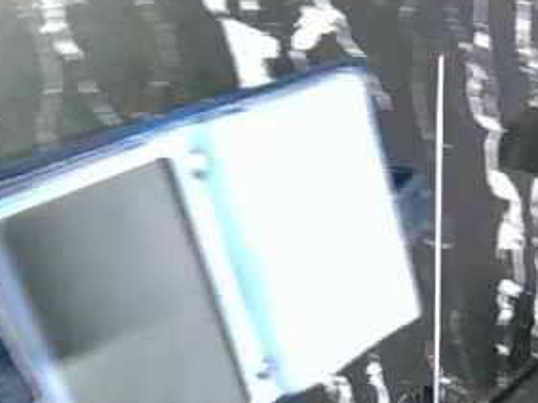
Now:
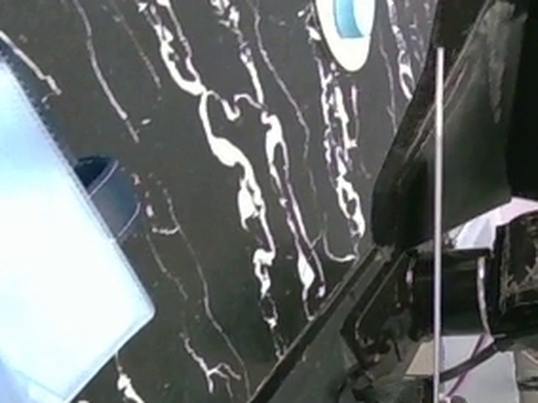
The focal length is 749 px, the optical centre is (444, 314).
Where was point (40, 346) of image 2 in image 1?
[327, 320]
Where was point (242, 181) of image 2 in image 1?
[505, 214]
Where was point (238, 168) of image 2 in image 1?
[506, 202]
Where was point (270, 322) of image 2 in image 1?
[501, 349]
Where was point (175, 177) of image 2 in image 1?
[456, 199]
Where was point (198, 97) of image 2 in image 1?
[487, 132]
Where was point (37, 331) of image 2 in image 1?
[328, 306]
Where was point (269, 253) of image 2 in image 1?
[515, 286]
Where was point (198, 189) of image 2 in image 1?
[471, 213]
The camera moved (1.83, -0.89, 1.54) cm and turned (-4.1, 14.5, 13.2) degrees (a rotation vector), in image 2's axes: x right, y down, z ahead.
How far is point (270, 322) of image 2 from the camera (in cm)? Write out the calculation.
Same point in image 1: (501, 349)
Lens distortion: small
Without the rotation = (501, 349) rotated by (4.1, -14.5, -13.2) degrees = (312, 304)
Disparity in x = 312 - 270 = 42 px
Pixels from centre = 312 - 444 = -132 px
Depth = (focal length * move right - pixels from centre * move ahead) / disparity = (749 * 1.83 - (-132) * 1.54) / 42 = (1370.67 - (-203.28)) / 42 = 1573.95 / 42 = 37.5 cm
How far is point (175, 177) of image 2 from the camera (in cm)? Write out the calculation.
Same point in image 1: (456, 199)
Lens distortion: small
Without the rotation = (456, 199) rotated by (4.1, -14.5, -13.2) degrees = (229, 162)
Disparity in x = 229 - 175 = 54 px
Pixels from centre = 229 - 444 = -215 px
Depth = (focal length * move right - pixels from centre * move ahead) / disparity = (749 * 1.83 - (-215) * 1.54) / 54 = (1370.67 - (-331.1)) / 54 = 1701.77 / 54 = 31.5 cm
